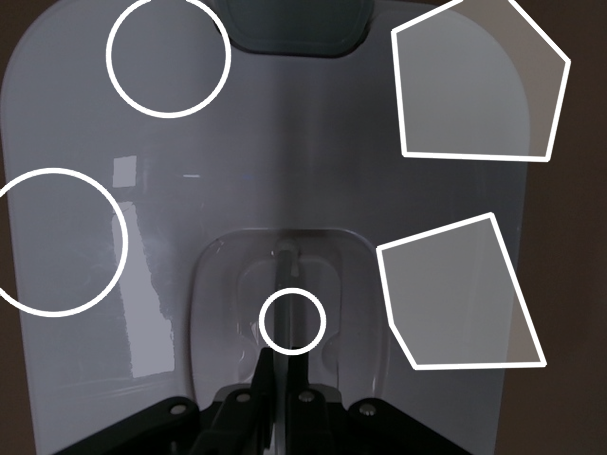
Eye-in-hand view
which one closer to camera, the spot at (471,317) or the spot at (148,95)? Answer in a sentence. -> Of the spot at (471,317) and the spot at (148,95), nearest the camera position is the spot at (148,95).
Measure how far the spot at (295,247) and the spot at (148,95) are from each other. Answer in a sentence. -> Taking depth into account, the spot at (295,247) and the spot at (148,95) are 10.4 cm apart.
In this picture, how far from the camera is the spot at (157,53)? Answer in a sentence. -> Looking through the camera, the spot at (157,53) is about 17.3 cm away.
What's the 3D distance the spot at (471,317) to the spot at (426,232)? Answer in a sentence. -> In the real scene, the spot at (471,317) and the spot at (426,232) are separated by 6.2 cm, point to point.
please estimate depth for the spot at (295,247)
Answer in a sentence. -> The depth of the spot at (295,247) is 19.3 cm.
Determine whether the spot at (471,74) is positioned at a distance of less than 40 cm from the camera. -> Yep.
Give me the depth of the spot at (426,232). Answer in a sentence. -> The camera sees the spot at (426,232) at a depth of 20.7 cm.
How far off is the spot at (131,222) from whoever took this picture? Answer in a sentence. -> In camera coordinates, the spot at (131,222) has a depth of 18.7 cm.
